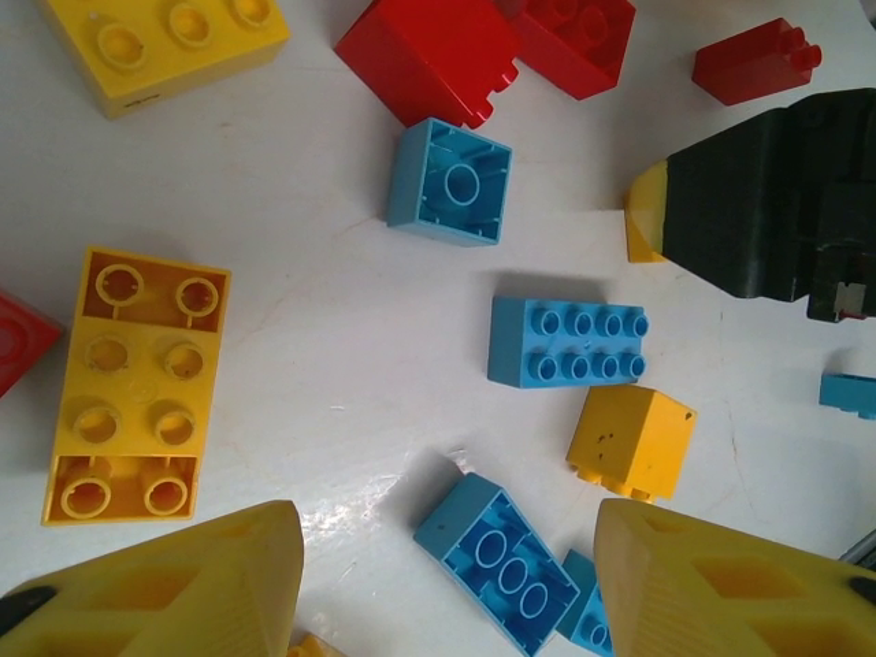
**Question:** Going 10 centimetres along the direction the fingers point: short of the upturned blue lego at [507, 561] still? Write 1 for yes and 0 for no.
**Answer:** 0

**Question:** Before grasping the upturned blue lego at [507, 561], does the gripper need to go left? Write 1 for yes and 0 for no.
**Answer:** 0

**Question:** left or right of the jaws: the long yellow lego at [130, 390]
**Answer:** Left, judging by the image.

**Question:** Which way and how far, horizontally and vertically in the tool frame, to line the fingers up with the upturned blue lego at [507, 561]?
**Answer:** Move 2.2 centimetres right and 8.2 centimetres down.

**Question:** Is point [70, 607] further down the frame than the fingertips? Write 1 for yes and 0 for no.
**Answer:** 1.

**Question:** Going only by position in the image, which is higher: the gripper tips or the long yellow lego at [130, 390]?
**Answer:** In the image, the long yellow lego at [130, 390] appears higher than the gripper tips.

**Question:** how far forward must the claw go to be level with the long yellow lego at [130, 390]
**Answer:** I'd say 3.5 centimetres.

